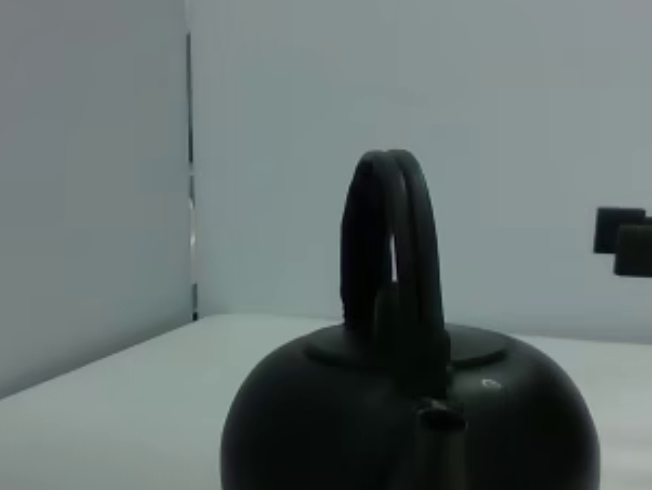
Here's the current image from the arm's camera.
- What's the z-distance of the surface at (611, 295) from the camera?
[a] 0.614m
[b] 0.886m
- b
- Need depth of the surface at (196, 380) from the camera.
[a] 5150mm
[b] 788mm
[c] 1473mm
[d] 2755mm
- b
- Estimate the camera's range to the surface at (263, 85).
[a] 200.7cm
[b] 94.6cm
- b
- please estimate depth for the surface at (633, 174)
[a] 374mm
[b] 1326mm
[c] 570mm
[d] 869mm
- d
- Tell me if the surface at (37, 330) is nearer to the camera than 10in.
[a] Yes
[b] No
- b
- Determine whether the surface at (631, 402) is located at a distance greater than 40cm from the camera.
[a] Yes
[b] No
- a
